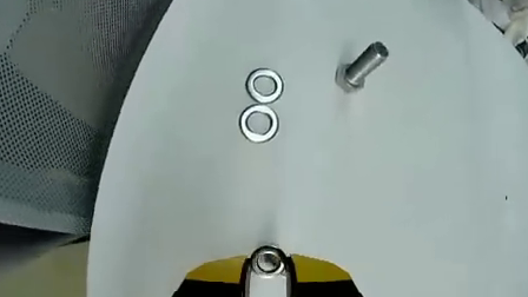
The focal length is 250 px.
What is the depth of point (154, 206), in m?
0.200
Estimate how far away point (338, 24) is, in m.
0.270
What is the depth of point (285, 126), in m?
0.232
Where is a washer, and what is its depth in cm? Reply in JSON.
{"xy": [258, 109], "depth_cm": 23.0}
